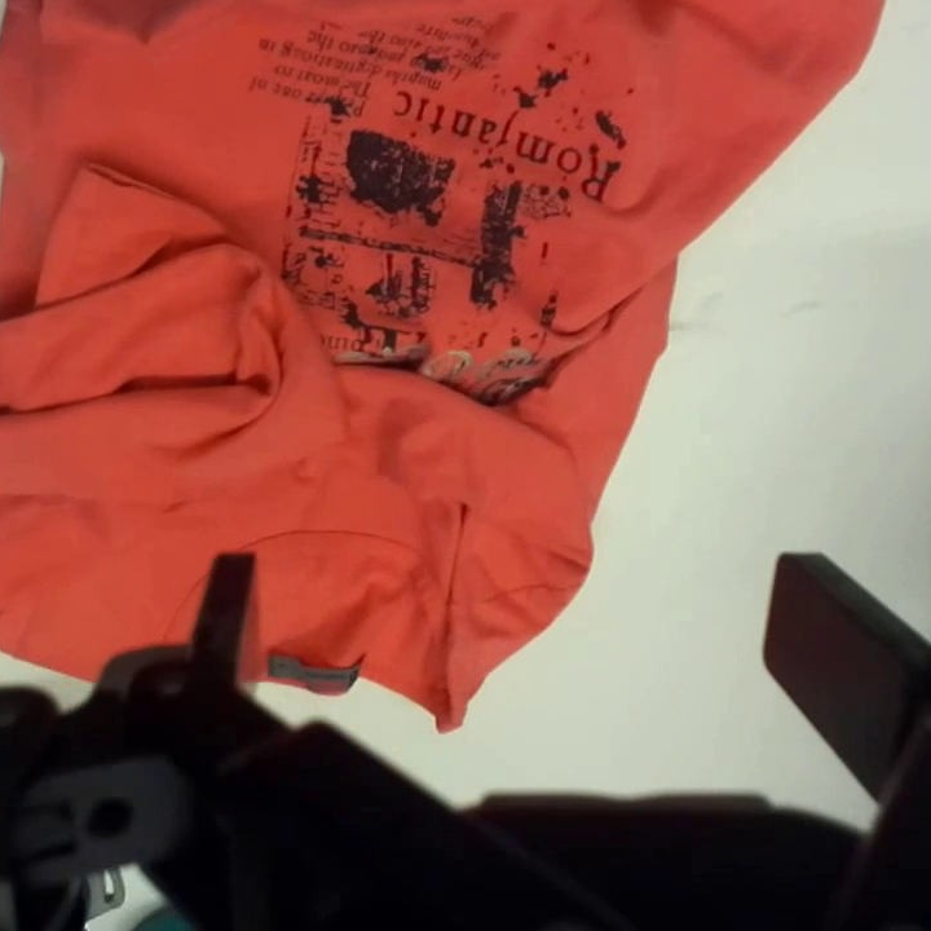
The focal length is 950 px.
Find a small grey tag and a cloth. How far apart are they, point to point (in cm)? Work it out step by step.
Small grey tag: pixel (327, 680), depth ≈ 51.1 cm
Cloth: pixel (304, 344), depth ≈ 42.4 cm
Gap in the image plane ≈ 17.0 cm
Depth gap = 51.1 - 42.4 = 8.7 cm
Straight-line distance = √(gap in the image plane² + depth gap²) = √(17.0² + 8.7²) = 19.1 cm
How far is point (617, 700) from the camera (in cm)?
58.2
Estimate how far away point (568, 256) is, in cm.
42.8
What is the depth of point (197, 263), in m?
0.408
